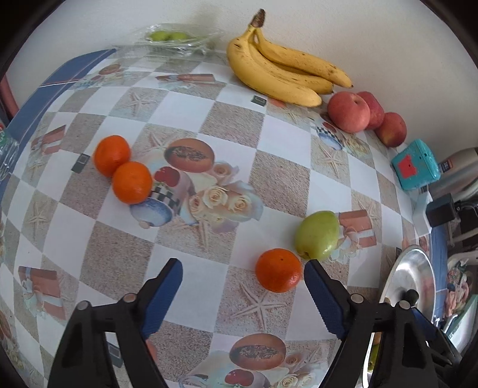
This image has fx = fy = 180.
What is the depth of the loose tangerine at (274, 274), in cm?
13.4
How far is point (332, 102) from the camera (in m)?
0.225
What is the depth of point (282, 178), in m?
0.184
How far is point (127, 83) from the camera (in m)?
0.185
